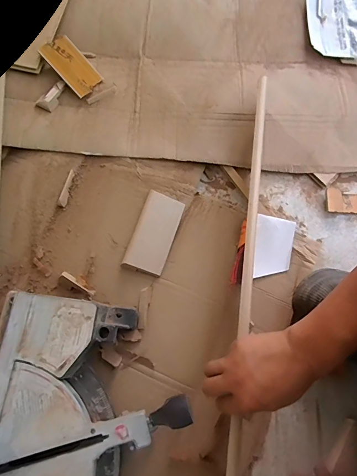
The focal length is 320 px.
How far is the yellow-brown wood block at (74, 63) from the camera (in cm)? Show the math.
Edge pixels: (46, 43), (90, 93)
Physical size ≈ 12.8 cm
Apparent size = √((90 − 46)² + (93 − 43)²) = 67 px
Distance = focal length × physical size ÷ apparent size = 320 × 12.8 ÷ 67 = 61.1 cm
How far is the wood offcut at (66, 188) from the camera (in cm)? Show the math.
Edge pixels: (73, 169), (60, 207)
Physical size ≈ 7.2 cm
Apparent size = √((73 − 60)² + (207 − 169)²) = 40 px
Distance = focal length × physical size ÷ apparent size = 320 × 7.2 ÷ 40 = 57.6 cm
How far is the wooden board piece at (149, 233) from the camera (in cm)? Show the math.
Edge pixels: (168, 196), (140, 270)
Physical size ≈ 13.7 cm
Apparent size = √((168 − 140)² + (270 − 196)²) = 79 px
Distance = focal length × physical size ÷ apparent size = 320 × 13.7 ÷ 79 = 55.5 cm
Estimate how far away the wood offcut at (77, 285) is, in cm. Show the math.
Edge pixels: (59, 276), (95, 293)
Physical size ≈ 6.6 cm
Apparent size = √((95 − 59)² + (293 − 276)²) = 40 px
Distance = focal length × physical size ÷ apparent size = 320 × 6.6 ÷ 40 = 52.8 cm
